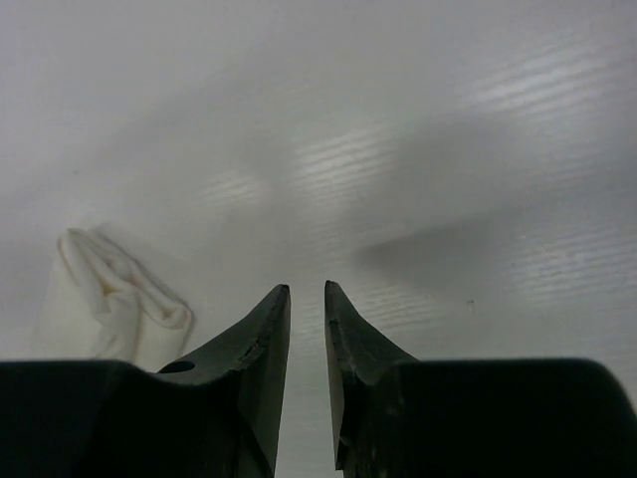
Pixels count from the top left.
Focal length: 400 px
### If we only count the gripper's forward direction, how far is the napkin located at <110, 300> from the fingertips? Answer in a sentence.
The fingertips would draw level with the napkin located at <110, 300> after a forward move of 53 mm.

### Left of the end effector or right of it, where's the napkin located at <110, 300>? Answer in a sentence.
Measured against the claw, the napkin located at <110, 300> lies left.

